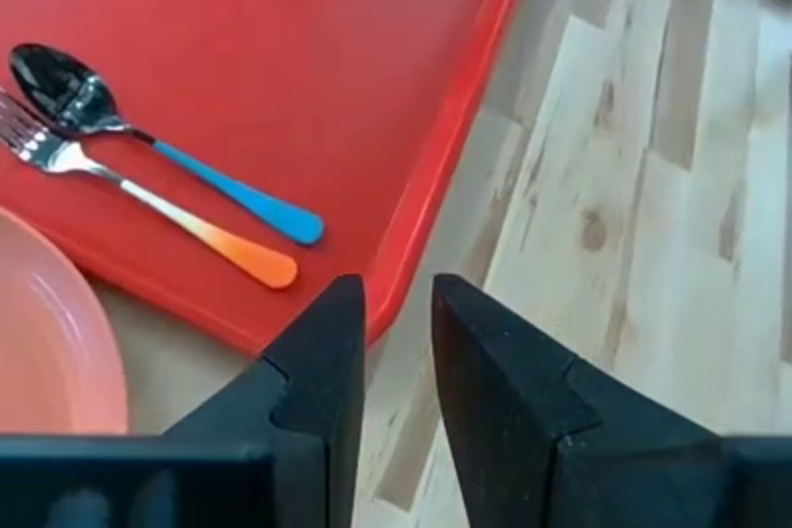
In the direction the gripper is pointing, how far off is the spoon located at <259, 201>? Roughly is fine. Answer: It's 27 centimetres.
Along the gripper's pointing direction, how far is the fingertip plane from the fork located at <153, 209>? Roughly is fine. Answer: Close to 25 centimetres.
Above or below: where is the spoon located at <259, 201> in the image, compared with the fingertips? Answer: In the image, the spoon located at <259, 201> is above the fingertips.
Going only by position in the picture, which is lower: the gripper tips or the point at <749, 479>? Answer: The point at <749, 479> is lower in the picture.
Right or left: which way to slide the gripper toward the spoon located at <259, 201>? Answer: Should be left.
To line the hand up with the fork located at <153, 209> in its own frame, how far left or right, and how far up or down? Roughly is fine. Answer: The in-plane displacement from the gripper axis to the fork located at <153, 209> amounts to 12 centimetres to the left and 8 centimetres down.
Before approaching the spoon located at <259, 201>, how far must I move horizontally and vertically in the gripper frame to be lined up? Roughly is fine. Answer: It's 6 centimetres to the left and 8 centimetres down in the gripper's frame.
